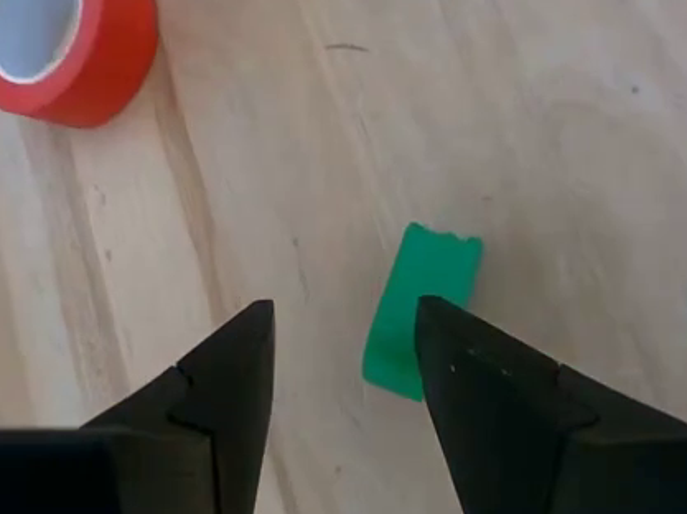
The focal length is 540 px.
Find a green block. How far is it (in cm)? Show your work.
Pixel: (439, 257)
Edges: (391, 392), (449, 232)
Size in the image = √((449 − 391)² + (392 − 232)²) = 170 px
Physical size ≈ 3.8 cm
Depth = focal length × physical size / size in the image = 540 × 3.8 / 170 = 12.1 cm
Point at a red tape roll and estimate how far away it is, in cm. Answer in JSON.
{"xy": [61, 12], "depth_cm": 17.1}
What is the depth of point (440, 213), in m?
0.13
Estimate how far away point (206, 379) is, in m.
0.07
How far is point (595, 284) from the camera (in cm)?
11.8
